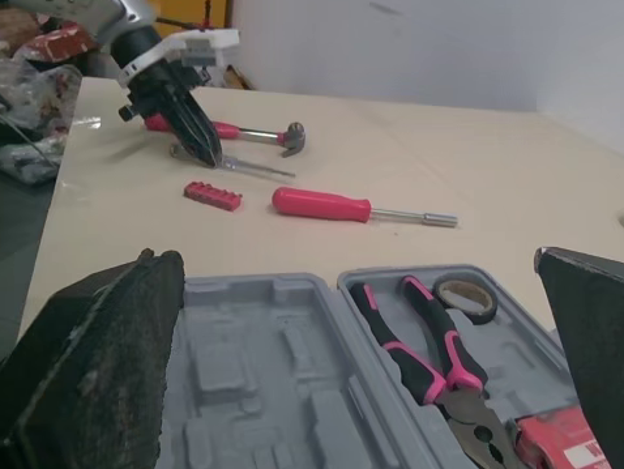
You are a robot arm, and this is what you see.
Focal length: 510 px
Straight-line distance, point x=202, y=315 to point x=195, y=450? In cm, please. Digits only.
9.1
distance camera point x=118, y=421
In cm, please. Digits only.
6.8
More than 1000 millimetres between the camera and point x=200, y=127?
no
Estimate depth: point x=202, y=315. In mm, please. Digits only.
301
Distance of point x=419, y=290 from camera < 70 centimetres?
yes
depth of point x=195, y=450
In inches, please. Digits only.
8.8
